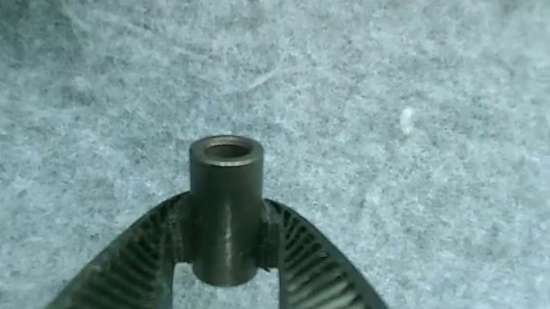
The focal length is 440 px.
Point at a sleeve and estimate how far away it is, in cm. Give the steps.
Location: (225, 182)
Endpoints: (226, 135), (228, 285)
Apparent span = sqrt((228 - 226)**2 + (285 - 135)**2) = 150 px
Real span ~ 3.8 cm
Distance from the camera = focal length * real span / apparent span = 440 * 3.8 / 150 = 11.1 cm
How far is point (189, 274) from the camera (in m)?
0.150
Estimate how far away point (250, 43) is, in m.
0.156
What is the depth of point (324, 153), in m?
0.156
